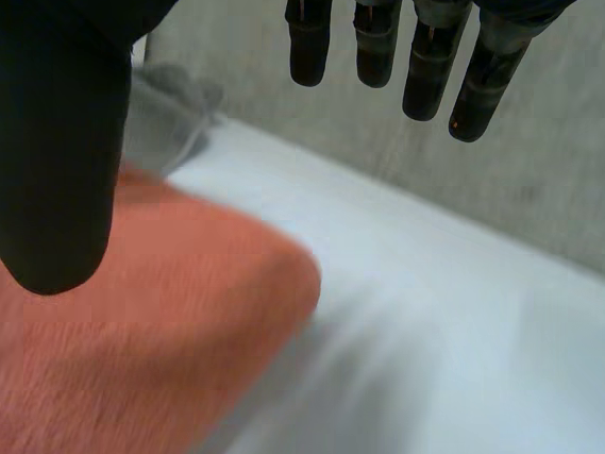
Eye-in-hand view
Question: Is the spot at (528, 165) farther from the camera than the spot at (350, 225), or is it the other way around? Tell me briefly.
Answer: Probably the spot at (528, 165).

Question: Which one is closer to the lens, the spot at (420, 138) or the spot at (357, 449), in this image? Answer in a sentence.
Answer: It looks like the spot at (357, 449) is nearer.

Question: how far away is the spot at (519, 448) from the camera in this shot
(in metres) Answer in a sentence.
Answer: I'd estimate 0.228 m.

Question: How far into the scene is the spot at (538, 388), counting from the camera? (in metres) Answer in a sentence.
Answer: I'd say 0.282 m.

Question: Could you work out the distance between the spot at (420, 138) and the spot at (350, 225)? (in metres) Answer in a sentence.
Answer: The distance is about 0.261 m.

